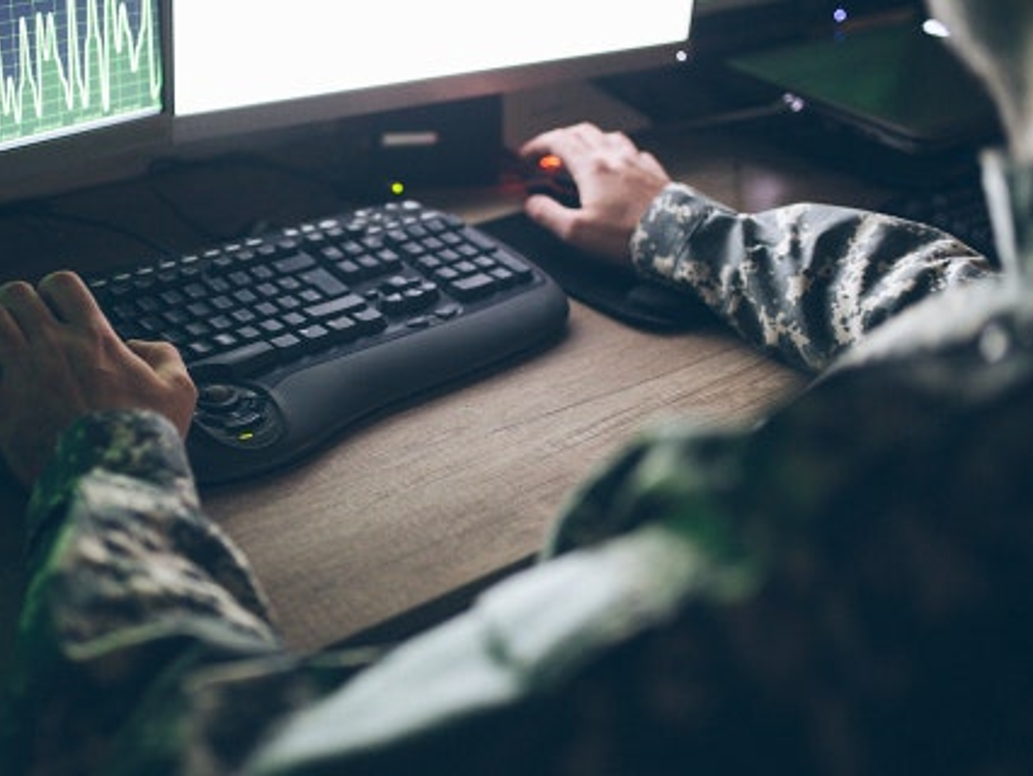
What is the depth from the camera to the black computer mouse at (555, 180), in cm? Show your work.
Opposite edges: (525, 185), (576, 185)
Real size across the line of sight ≈ 4.7 cm
Size in the image = 576 - 525 = 51 px
Focal length ≈ 1380 px
Distance from the camera = focal length * real size / size in the image = 1380 * 4.7 / 51 = 127.2 cm
